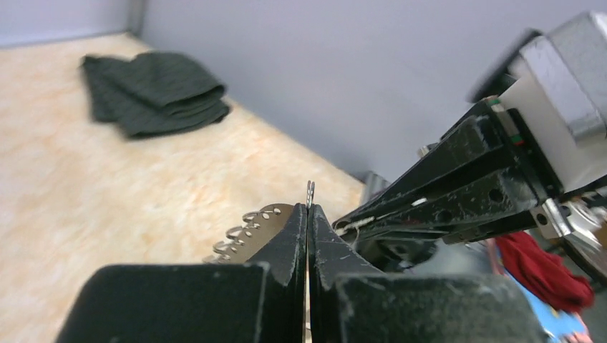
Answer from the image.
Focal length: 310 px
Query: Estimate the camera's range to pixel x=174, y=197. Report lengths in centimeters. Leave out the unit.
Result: 47.8
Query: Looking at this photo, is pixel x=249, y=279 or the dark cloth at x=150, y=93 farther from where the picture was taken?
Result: dark cloth at x=150, y=93
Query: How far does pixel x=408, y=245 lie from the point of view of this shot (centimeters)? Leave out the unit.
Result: 46.5
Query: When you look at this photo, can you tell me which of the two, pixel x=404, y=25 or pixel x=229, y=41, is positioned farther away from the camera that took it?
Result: pixel x=229, y=41
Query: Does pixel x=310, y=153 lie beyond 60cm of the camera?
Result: Yes.
